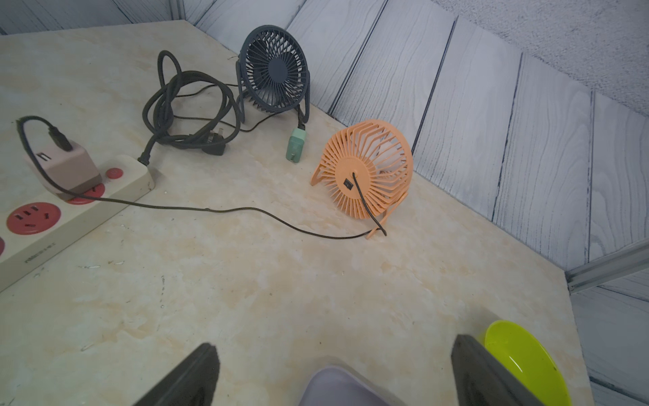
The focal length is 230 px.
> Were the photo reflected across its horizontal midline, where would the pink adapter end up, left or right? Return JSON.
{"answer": "left"}
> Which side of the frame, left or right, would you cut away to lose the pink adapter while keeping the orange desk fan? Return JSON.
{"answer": "left"}
